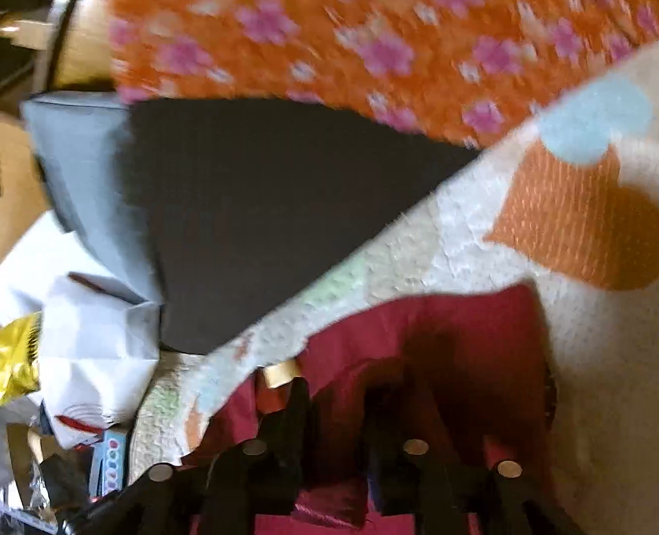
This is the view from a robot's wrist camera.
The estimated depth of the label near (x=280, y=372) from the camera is 0.250 meters.
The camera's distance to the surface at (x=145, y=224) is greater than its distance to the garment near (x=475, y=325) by 0.173 meters.
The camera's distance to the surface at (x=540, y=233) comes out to 0.135 meters.
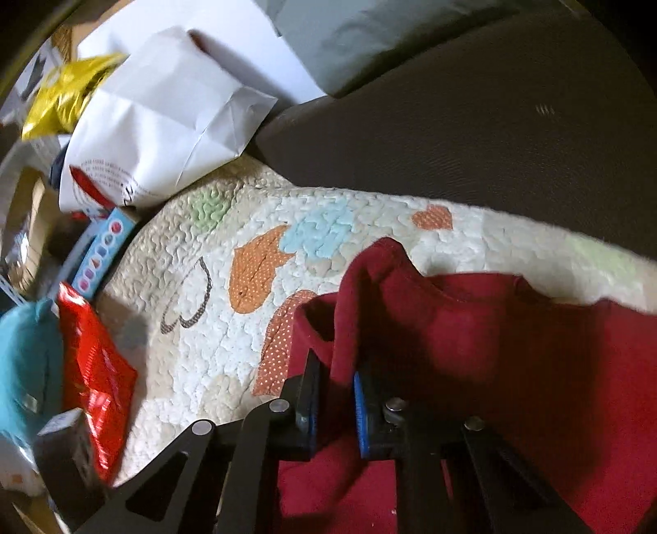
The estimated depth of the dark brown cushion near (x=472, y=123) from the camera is 0.150 meters.
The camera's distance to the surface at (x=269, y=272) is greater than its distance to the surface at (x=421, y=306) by 0.113 meters.
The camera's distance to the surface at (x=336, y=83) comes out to 0.201 meters.
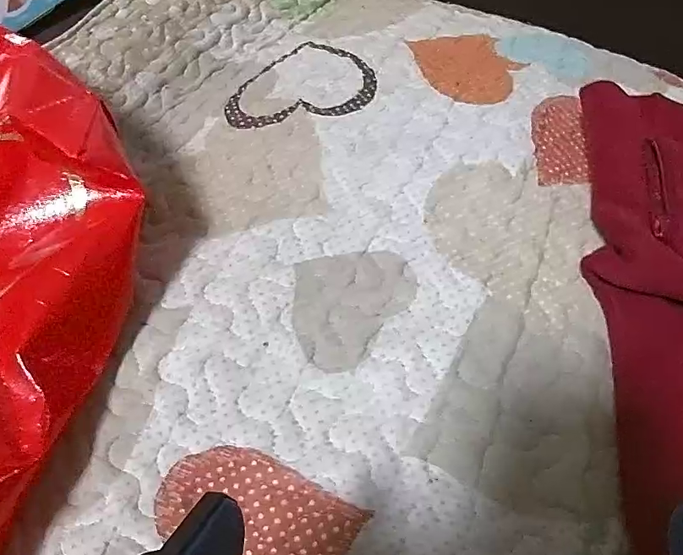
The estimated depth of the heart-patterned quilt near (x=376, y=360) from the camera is 0.228 meters.
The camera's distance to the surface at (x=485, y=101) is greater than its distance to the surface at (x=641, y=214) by 0.099 meters.
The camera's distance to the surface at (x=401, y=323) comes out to 0.238 meters.
